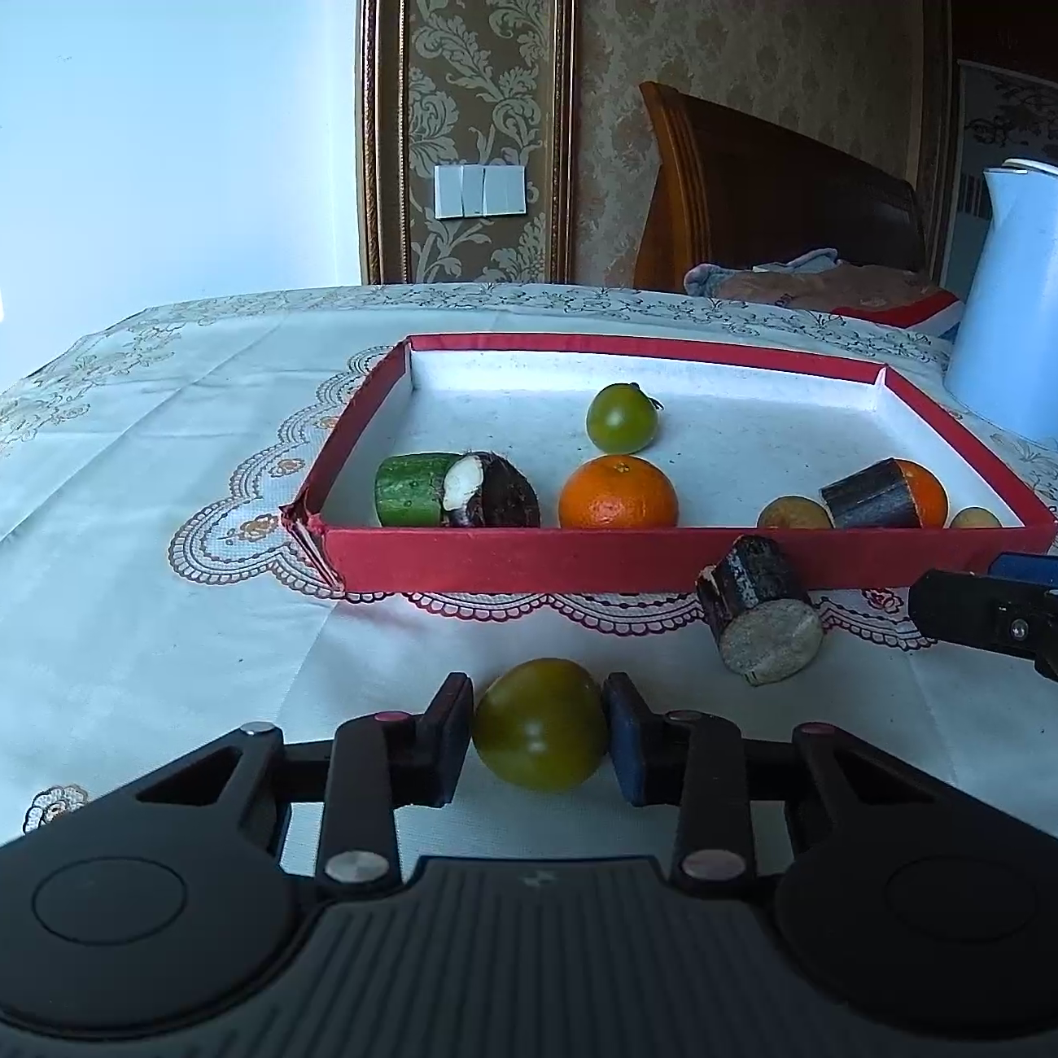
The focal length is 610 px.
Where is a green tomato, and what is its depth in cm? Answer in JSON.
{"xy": [536, 725], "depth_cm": 12.9}
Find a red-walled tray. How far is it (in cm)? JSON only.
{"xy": [754, 424], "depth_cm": 33.1}
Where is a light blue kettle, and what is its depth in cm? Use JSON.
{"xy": [1033, 354], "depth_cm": 34.9}
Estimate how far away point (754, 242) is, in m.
1.265
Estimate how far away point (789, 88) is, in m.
1.291
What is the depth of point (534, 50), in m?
0.797
